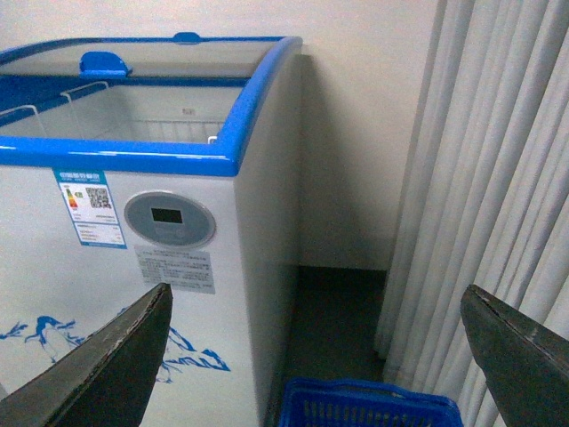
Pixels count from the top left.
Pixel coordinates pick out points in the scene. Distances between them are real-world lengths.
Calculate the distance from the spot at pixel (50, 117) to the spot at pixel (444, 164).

81.5 centimetres

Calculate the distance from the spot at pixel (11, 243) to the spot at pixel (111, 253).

15.2 centimetres

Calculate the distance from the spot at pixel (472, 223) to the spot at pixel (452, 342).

25.2 centimetres

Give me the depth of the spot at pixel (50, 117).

75.2 centimetres

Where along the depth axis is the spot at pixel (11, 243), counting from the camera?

49.0 centimetres

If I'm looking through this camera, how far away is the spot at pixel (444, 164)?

65.5 centimetres

